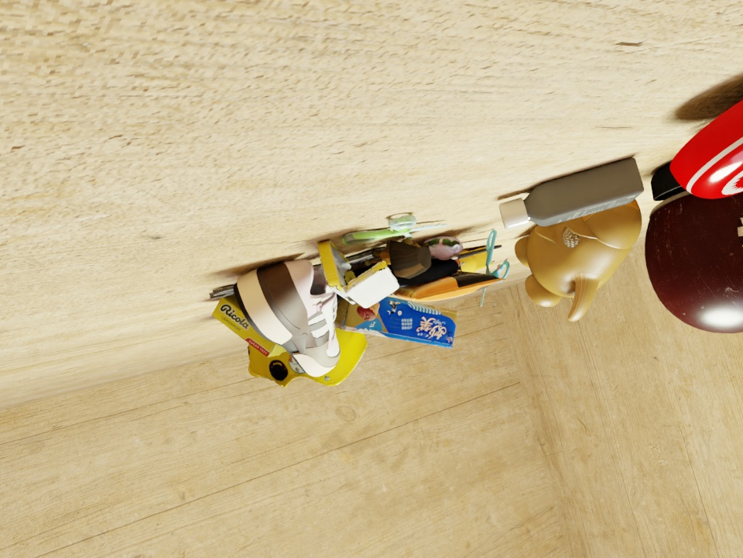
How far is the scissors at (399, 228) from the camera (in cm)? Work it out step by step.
Opposite edges: (341, 241), (441, 222)
Actual span parallel to the image plane ≈ 13.1 cm
Apparent span = √((441 - 341)² + (241 - 222)²) = 102 px
Focal length ≈ 710 px
Depth = focal length × actual span / apparent span = 710 × 13.1 / 102 = 91.2 cm
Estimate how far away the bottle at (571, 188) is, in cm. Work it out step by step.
Opposite edges: (500, 215), (640, 176)
Actual span parallel to the image plane ≈ 18.7 cm
Apparent span = √((640 - 500)² + (215 - 176)²) = 145 px
Depth = focal length × actual span / apparent span = 710 × 18.7 / 145 = 91.6 cm
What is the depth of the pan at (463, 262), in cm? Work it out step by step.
Opposite edges: (352, 268), (485, 265)
Actual span parallel to the image plane ≈ 22.7 cm
Apparent span = √((485 - 352)² + (268 - 265)²) = 133 px
Depth = focal length × actual span / apparent span = 710 × 22.7 / 133 = 121.2 cm
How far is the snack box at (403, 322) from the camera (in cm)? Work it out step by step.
Opposite edges: (338, 308), (455, 329)
Actual span parallel to the image plane ≈ 20.8 cm
Apparent span = √((455 - 338)² + (329 - 308)²) = 119 px
Depth = focal length × actual span / apparent span = 710 × 20.8 / 119 = 124.1 cm
